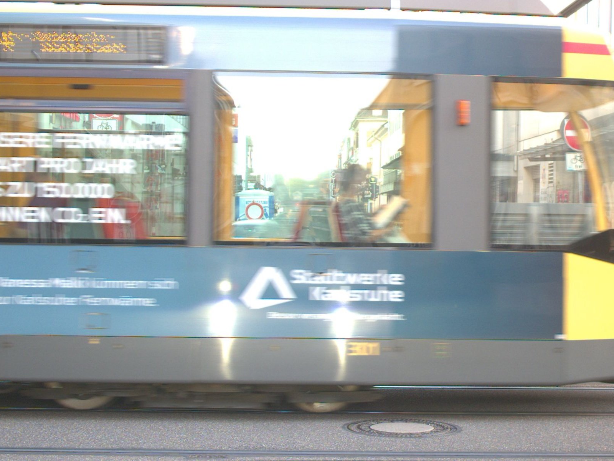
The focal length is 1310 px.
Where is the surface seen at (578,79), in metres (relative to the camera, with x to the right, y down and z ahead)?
(1.99, -1.10, 9.64)

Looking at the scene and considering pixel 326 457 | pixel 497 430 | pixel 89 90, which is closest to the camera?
pixel 326 457

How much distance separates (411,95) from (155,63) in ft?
9.97

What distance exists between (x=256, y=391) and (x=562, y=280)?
2382 mm

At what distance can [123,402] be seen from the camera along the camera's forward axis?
391 inches

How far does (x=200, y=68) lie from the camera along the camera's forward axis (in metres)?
9.45

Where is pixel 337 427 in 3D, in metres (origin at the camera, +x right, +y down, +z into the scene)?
(0.22, 1.39, 9.36)

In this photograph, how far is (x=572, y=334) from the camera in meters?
9.59

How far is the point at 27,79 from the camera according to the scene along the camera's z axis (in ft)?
31.1

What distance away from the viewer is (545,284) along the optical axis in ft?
31.4

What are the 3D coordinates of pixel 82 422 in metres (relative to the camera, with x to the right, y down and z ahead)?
(-1.61, 1.36, 9.44)

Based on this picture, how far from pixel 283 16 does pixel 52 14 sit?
166 centimetres

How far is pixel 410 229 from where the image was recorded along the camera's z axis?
32.7ft

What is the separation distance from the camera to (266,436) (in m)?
8.93

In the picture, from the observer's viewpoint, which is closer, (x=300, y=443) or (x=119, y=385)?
(x=300, y=443)

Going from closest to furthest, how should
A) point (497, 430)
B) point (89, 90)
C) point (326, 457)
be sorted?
point (326, 457), point (497, 430), point (89, 90)

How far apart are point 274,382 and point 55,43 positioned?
2888 millimetres

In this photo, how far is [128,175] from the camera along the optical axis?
9445mm

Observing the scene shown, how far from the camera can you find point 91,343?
31.0 ft

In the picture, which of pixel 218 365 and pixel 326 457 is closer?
pixel 326 457

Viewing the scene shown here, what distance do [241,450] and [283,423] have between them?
102 centimetres

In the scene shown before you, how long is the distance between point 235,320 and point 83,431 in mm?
1315
